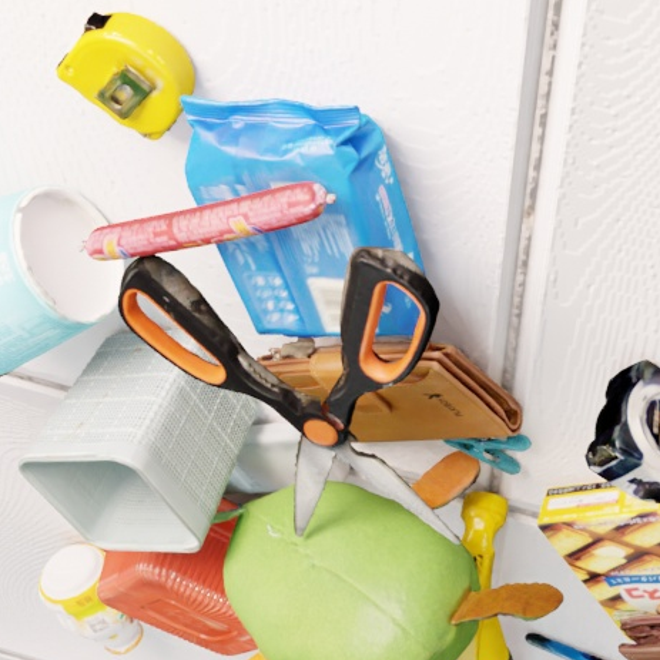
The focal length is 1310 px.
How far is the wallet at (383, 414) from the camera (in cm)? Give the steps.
Opposite edges: (260, 360), (520, 429)
Actual span ≈ 15.3 cm
Span in pixels = √((520 − 260)² + (429 − 360)²) = 269 px
Distance from the camera = focal length × actual span / span in pixels = 1310 × 15.3 / 269 = 74.5 cm
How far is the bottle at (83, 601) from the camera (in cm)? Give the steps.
Opposite edges: (66, 545), (121, 654)
Actual span ≈ 10.0 cm
Span in pixels = √((121 − 66)² + (654 − 545)²) = 122 px
Distance from the camera = focal length × actual span / span in pixels = 1310 × 10.0 / 122 = 107.4 cm
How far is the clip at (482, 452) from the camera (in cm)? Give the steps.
Opposite edges: (447, 445), (528, 437)
Actual span ≈ 5.0 cm
Span in pixels = √((528 − 447)² + (445 − 437)²) = 81 px
Distance from the camera = focal length × actual span / span in pixels = 1310 × 5.0 / 81 = 80.9 cm
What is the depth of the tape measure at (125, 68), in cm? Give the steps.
Opposite edges: (74, 43), (181, 113)
Actual span ≈ 6.1 cm
Span in pixels = √((181 − 74)² + (113 − 43)²) = 128 px
Distance from the camera = focal length × actual span / span in pixels = 1310 × 6.1 / 128 = 62.4 cm
